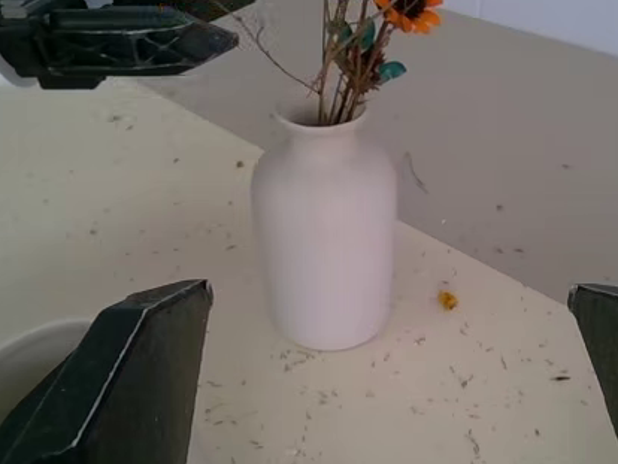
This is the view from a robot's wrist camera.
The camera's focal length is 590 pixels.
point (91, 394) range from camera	6.5 cm
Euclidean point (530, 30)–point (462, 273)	46.8 cm
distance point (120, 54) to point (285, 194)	9.6 cm
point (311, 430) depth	30.8 cm
